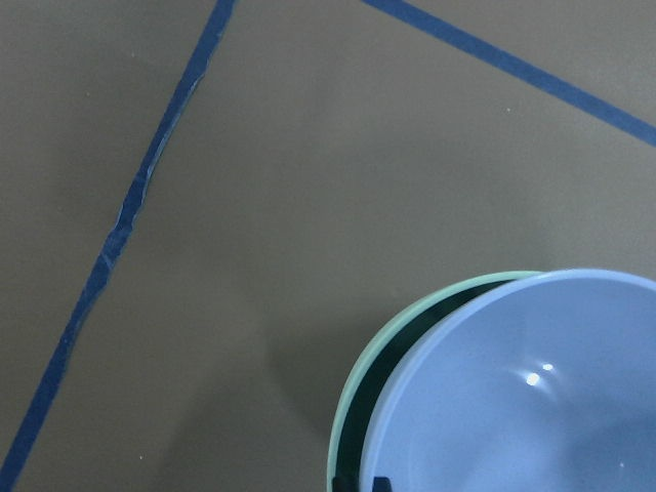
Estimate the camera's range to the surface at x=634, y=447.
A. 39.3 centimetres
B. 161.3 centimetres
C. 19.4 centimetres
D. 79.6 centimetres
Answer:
C.
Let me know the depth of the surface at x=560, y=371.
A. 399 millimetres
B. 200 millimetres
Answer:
B.
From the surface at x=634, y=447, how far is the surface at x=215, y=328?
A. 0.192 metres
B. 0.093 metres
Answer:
A.
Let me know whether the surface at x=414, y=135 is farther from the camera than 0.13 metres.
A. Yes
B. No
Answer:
A.
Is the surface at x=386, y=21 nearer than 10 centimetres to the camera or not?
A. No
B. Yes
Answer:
A.
